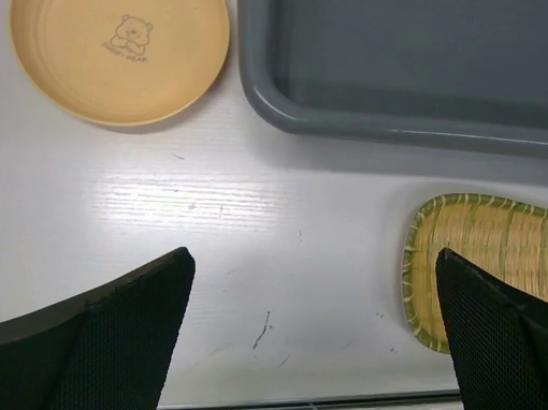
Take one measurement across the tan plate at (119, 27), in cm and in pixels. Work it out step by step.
Actual span ≈ 19.6 cm
Opposite edges: (12, 34), (228, 34)
Span in the image = 228 − 12 = 216 px
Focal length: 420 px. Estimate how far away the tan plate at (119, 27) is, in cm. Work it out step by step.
Depth = focal length × actual span / span in the image = 420 × 19.6 / 216 = 38.1 cm
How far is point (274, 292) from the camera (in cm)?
43.3
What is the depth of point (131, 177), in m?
0.41
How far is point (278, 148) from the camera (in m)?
0.44
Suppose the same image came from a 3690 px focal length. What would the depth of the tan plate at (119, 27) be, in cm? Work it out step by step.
Depth = focal length × actual span / span in the image = 3690 × 19.6 / 216 = 334.8 cm
